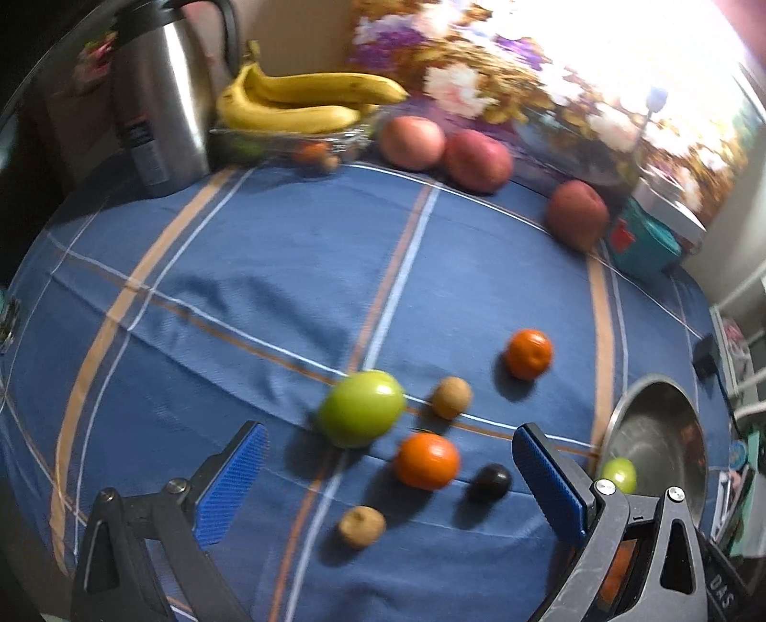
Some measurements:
Which of the two, the green apple near [362, 407] or the dark plum near [490, 482], is physically smaller?
Answer: the dark plum
Pick the green apple near [362, 407] as your reference: is the dark plum near [490, 482] to the left or to the right in the frame?
Answer: right
To get to the dark plum near [490, 482] in this view, which way must the brown kiwi near [363, 527] slide, left or right?
Answer: right
To land on the brown kiwi near [363, 527], should the green apple near [362, 407] move up or down on screen?
Answer: down
